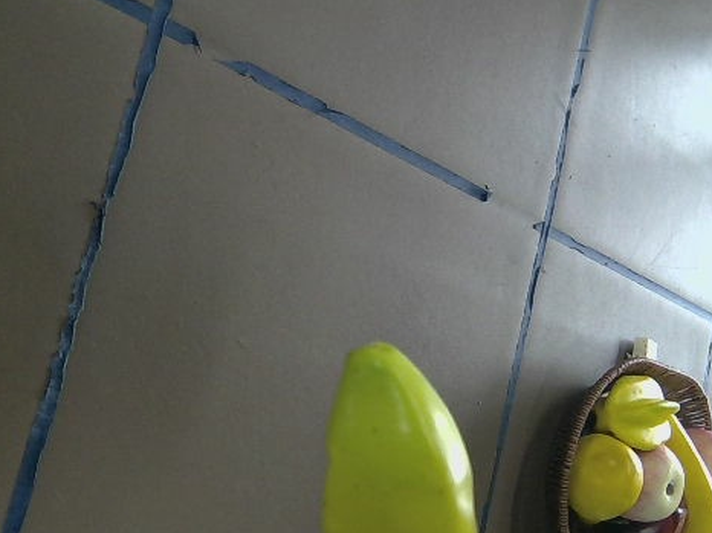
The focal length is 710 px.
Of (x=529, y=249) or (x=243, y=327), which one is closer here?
(x=243, y=327)

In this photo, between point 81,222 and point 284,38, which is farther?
point 284,38

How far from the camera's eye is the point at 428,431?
0.132 metres

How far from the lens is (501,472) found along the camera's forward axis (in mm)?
624

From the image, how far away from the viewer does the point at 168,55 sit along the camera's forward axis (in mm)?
402

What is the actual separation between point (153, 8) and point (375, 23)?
0.549 ft

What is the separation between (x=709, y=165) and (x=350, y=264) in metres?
0.584

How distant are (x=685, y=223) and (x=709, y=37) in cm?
22.7

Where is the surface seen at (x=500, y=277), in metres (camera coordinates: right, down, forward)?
(0.124, 0.009, 0.610)

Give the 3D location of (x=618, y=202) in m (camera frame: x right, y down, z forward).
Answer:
(0.268, -0.066, 0.732)

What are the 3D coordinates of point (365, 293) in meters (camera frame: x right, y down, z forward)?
(0.007, 0.020, 0.508)

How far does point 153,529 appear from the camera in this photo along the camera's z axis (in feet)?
1.337

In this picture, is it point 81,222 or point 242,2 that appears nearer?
point 81,222

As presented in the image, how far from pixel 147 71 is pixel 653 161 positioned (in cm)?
58.1

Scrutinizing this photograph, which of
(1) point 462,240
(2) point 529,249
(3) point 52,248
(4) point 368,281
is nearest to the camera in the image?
(3) point 52,248

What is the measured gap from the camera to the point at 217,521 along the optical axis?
43.6 cm

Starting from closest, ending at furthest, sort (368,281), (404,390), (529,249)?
(404,390) < (368,281) < (529,249)

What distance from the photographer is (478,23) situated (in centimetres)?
57.6

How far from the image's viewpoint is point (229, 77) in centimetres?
42.8

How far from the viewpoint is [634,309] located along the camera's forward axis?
767 millimetres

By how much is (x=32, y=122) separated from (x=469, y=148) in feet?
1.102

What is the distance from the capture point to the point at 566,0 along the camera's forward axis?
2.143 feet

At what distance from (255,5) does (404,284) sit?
221 mm
